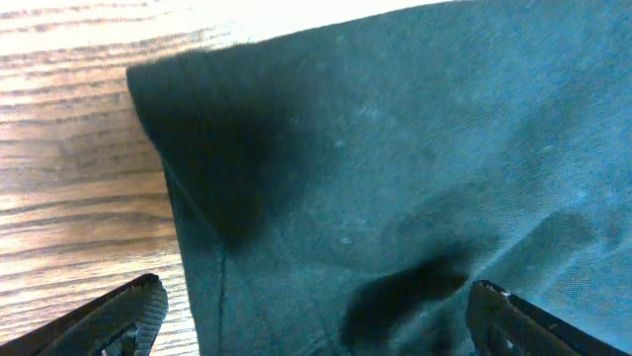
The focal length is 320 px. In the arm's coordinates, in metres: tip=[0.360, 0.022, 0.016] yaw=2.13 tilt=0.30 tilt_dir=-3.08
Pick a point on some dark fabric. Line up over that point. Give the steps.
Dark fabric: at (393, 146)
Spot straight below the gripper: (304, 258)
Offset right in the picture ≈ 0.032 m
Offset up in the picture ≈ 0.040 m
Picture right, in the arm's axes = (cos(yaw), sin(yaw)) = (cos(2.13), sin(2.13)) = (-0.531, 0.848)
Picture up, in the arm's axes = (-sin(yaw), cos(yaw)) = (-0.848, -0.531)
Move = offset right * picture right + offset up * picture up = 0.032 * (-0.531, 0.848) + 0.040 * (-0.848, -0.531) = (-0.051, 0.006) m
New position = tip + move = (0.360, 0.022) + (-0.051, 0.006) = (0.309, 0.028) m
Distance to move = sqrt((-0.051)^2 + 0.006^2) = 0.051 m
Lined up before moving (within 0.02 m)? 0.051 >= 0.02, so no
